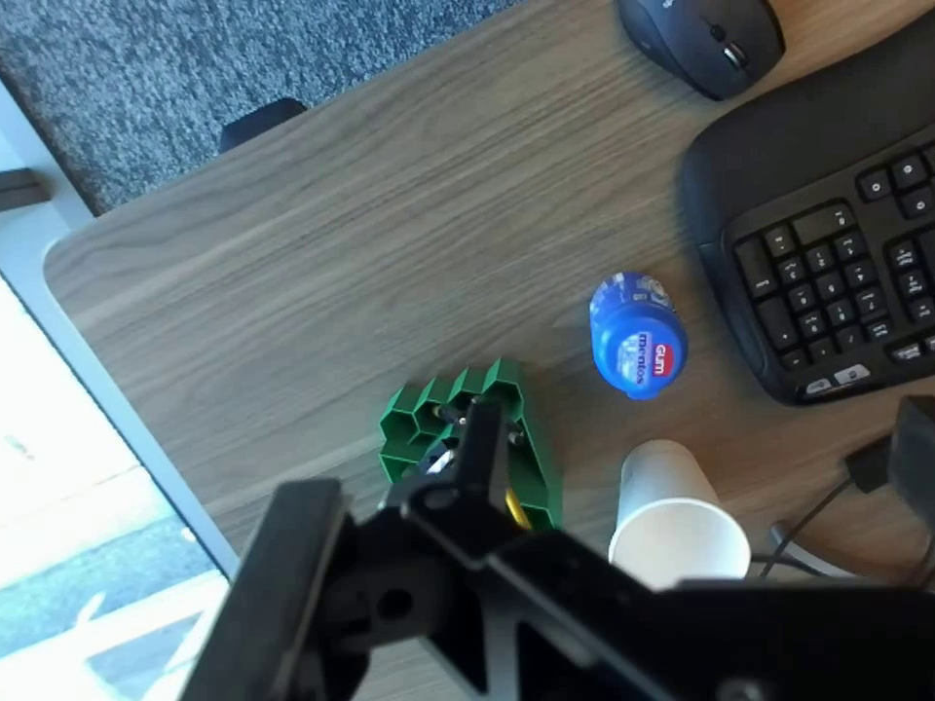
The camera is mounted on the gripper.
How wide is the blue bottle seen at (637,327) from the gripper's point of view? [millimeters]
53 millimeters.

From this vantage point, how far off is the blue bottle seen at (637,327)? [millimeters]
412 millimeters.

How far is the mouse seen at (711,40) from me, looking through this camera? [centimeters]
41.9 centimeters.

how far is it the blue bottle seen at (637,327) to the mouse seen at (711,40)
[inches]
6.9 inches.

